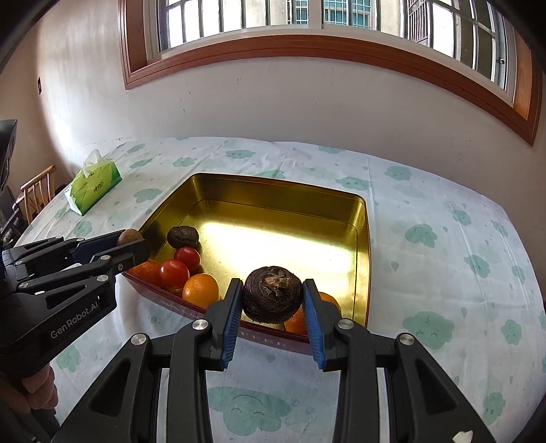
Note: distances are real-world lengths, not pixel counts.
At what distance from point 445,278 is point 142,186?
1.770 ft

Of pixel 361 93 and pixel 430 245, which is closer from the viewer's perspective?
pixel 430 245

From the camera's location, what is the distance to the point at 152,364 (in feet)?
0.20

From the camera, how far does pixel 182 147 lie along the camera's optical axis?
487mm

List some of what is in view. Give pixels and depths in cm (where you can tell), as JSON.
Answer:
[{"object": "wood-framed window", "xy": [307, 44]}, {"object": "orange", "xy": [200, 290], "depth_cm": 17.4}, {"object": "dark wrinkled fruit", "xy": [183, 236], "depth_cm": 22.5}]

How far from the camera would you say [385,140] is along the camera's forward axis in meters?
0.48

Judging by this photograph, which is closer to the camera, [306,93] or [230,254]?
[230,254]

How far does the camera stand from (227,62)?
463mm

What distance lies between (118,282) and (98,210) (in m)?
0.22

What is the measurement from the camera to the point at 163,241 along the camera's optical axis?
0.25 meters

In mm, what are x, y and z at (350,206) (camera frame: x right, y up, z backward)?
(98, 31, -248)

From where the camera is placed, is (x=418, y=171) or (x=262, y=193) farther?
(x=418, y=171)

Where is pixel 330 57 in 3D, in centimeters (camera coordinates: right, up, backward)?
(14.7, 43.6, -37.7)

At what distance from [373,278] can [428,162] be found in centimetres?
49.3

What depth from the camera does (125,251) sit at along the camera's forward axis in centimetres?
12.4

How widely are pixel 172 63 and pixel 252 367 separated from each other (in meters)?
0.83

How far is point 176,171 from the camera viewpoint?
395 mm

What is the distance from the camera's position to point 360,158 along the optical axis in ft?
1.33
